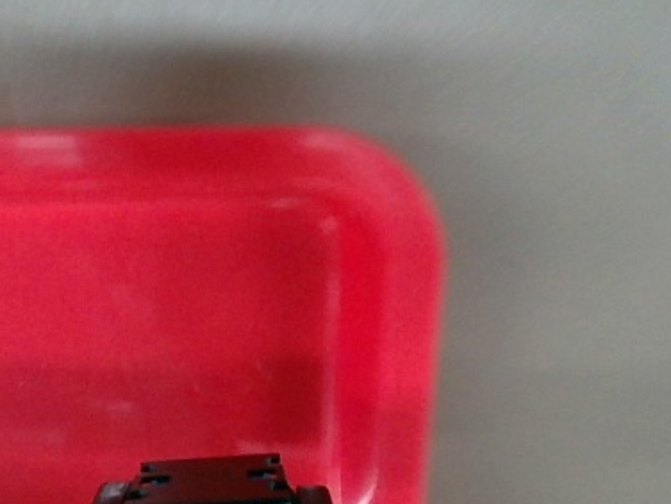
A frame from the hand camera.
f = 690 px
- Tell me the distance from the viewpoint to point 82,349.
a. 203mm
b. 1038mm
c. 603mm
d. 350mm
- a
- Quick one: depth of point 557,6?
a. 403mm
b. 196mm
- b
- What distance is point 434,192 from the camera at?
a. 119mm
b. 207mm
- b
